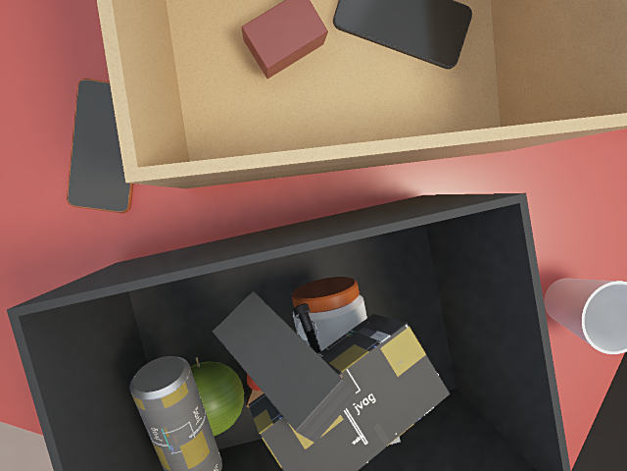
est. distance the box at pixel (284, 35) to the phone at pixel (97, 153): 24.6cm
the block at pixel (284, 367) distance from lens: 31.8cm
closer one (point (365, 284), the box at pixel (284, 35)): the box at pixel (284, 35)
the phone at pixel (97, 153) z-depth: 50.0cm
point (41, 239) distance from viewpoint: 51.0cm
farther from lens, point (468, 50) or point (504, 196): point (468, 50)
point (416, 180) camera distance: 54.8cm
